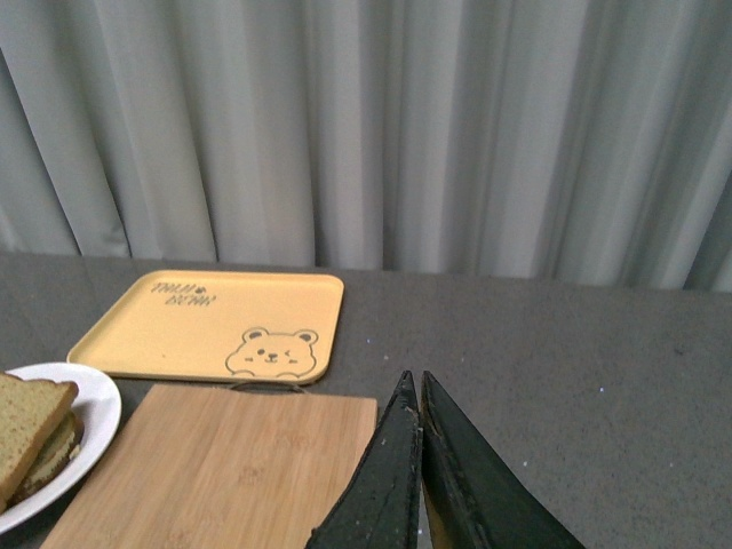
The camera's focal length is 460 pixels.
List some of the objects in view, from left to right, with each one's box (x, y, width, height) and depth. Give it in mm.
1. white plate: [0, 363, 121, 171], 451 mm
2. sandwich: [0, 373, 83, 139], 387 mm
3. gray curtain: [0, 0, 732, 291], 638 mm
4. wooden cutting board: [42, 384, 335, 165], 399 mm
5. yellow tray: [67, 270, 276, 114], 605 mm

